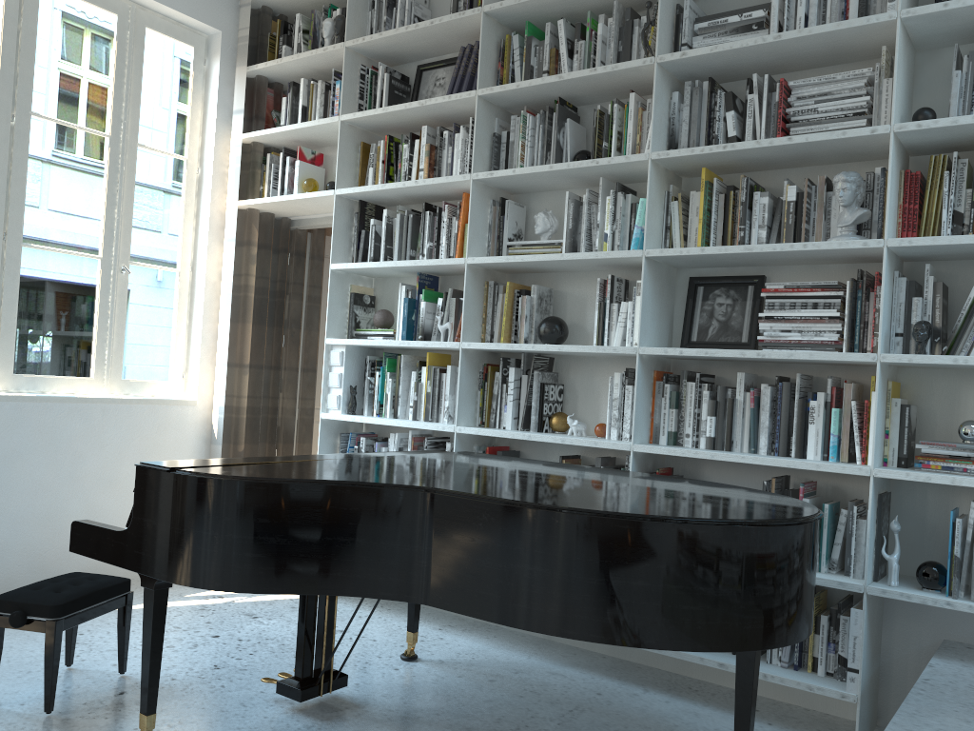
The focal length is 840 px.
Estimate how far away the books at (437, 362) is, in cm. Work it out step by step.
Edge pixels: (433, 352), (428, 411)
Physical size ~ 27.8 cm
Size in the image = sqrt((433 - 428)**2 + (411 - 352)**2) = 59 px
Distance = focal length * physical size / size in the image = 840 * 27.8 / 59 = 395.8 cm
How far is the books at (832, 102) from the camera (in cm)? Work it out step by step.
Edge pixels: (790, 104), (871, 95)
Physical size ~ 29.3 cm
Size in the image = sqrt((871 - 790)**2 + (104 - 95)**2) = 81 px
Distance = focal length * physical size / size in the image = 840 * 29.3 / 81 = 303.9 cm
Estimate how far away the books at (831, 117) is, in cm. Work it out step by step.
Edge pixels: (790, 121), (872, 114)
Physical size ~ 29.4 cm
Size in the image = sqrt((872 - 790)**2 + (121 - 114)**2) = 82 px
Distance = focal length * physical size / size in the image = 840 * 29.4 / 82 = 301.2 cm
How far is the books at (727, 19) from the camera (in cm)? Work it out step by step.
Edge pixels: (693, 27), (769, 11)
Physical size ~ 29.6 cm
Size in the image = sqrt((769 - 693)**2 + (27 - 11)**2) = 78 px
Distance = focal length * physical size / size in the image = 840 * 29.6 / 78 = 318.8 cm
